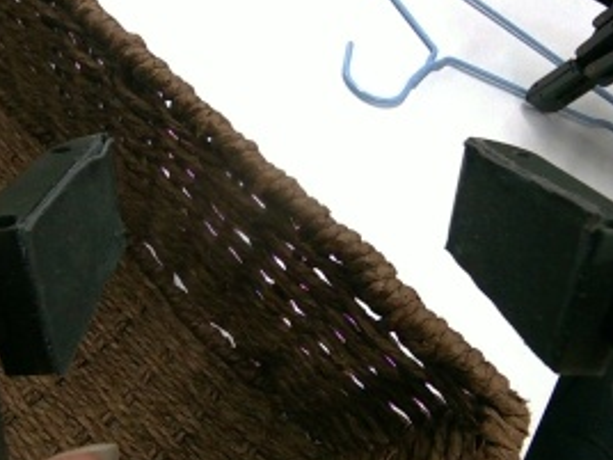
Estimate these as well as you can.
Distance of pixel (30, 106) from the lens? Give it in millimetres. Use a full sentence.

Measured from the camera, pixel (30, 106) is 227 mm away.

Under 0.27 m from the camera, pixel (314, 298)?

yes

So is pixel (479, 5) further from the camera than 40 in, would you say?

no

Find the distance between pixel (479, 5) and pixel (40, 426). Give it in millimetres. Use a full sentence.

The Euclidean distance from pixel (479, 5) to pixel (40, 426) measures 472 mm.

